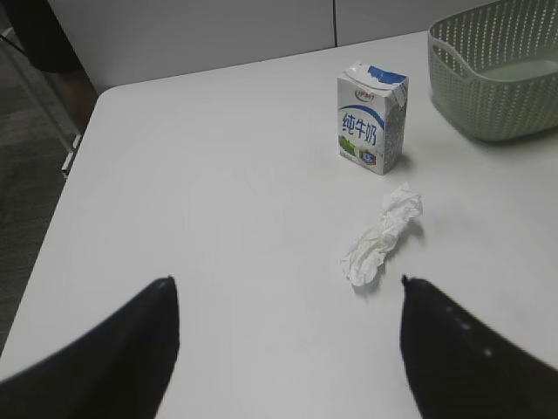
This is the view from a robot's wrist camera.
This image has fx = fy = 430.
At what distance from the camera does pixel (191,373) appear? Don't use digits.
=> thirty-five centimetres
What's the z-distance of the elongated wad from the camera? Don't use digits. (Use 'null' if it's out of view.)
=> thirty-nine centimetres
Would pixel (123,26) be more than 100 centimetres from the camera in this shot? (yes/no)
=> no
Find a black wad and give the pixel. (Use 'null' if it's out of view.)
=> null
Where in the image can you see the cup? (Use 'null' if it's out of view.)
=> null
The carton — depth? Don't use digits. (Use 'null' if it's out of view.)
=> forty-three centimetres
